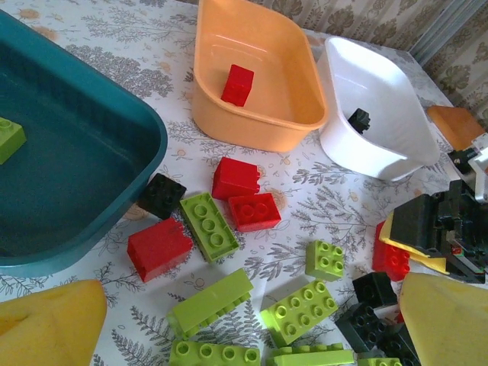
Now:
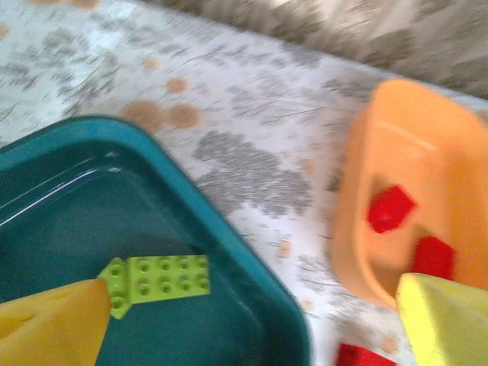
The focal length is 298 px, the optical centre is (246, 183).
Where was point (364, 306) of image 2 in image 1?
[232, 151]
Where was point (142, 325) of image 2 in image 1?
[22, 171]
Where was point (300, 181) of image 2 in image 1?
[159, 76]
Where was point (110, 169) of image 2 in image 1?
out of view
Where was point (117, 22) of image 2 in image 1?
out of view
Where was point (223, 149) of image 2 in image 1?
[84, 56]
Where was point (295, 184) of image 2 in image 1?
[155, 77]
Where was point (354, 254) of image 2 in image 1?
[196, 87]
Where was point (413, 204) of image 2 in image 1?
[250, 73]
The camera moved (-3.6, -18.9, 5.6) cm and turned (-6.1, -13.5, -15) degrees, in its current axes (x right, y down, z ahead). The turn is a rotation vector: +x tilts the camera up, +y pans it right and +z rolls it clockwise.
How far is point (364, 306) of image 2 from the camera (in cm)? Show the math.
In image 1: (232, 151)
Lens distortion: small
Corrected for the turn = (232, 151) rotated by (6.1, 13.5, 15) degrees = (316, 124)
Shift in y = 124 - 306 = -182 px
Pixels from centre = 124 - 183 = -59 px
Depth = (focal length * move down - pixels from centre * move ahead) / shift = (298 * (-18.9) - (-59) * 5.6) / (-182) = (-5632.2 - (-330.4)) / (-182) = -5301.8 / (-182) = 29.1 cm
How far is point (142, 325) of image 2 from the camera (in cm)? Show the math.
In image 1: (22, 171)
Lens distortion: small
Corrected for the turn = (22, 171) rotated by (6.1, 13.5, 15) degrees = (126, 100)
Shift in y = 100 - 325 = -225 px
Pixels from centre = 100 - 183 = -83 px
Depth = (focal length * move down - pixels from centre * move ahead) / shift = (298 * (-18.9) - (-83) * 5.6) / (-225) = (-5632.2 - (-464.8)) / (-225) = -5167.4 / (-225) = 23.0 cm
